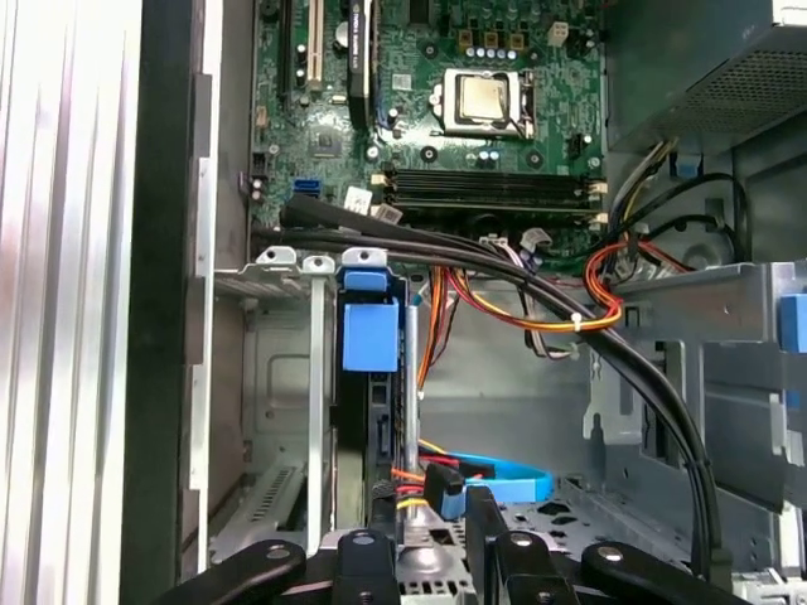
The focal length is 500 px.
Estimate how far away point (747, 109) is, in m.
0.296
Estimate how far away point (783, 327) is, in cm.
19.9
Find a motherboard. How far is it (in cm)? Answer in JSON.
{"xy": [441, 114], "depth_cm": 34.2}
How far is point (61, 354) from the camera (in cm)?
33.5
